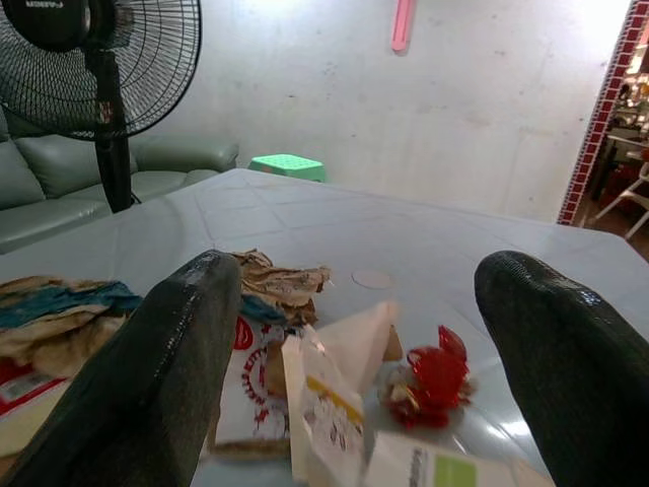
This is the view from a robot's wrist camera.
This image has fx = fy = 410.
Seen from the camera, the red-printed white wrapper near x=254, y=386 lies at a depth of 29 cm.
By my estimate, the spot at pixel x=189, y=335 is 7 cm from the camera.
Measured from the camera, the closer of the spot at pixel x=230, y=419 and the spot at pixel x=139, y=17 is the spot at pixel x=230, y=419.
Measured from the camera, the closer of the spot at pixel x=490, y=285 and the small red wrapper near x=432, y=375 is the spot at pixel x=490, y=285.
Measured from the camera, the spot at pixel x=454, y=455 is 24 cm away.
